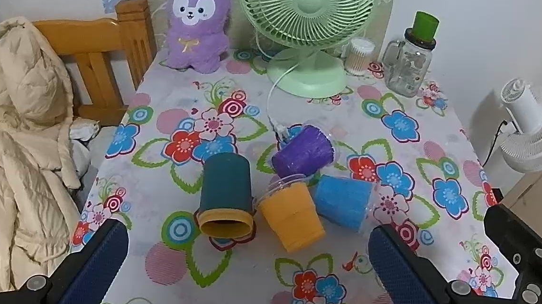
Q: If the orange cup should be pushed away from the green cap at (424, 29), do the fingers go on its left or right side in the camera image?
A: Right
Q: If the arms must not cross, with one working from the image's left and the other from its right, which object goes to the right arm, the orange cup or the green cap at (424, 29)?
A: The green cap
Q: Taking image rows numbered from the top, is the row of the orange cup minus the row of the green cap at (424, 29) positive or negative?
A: Positive
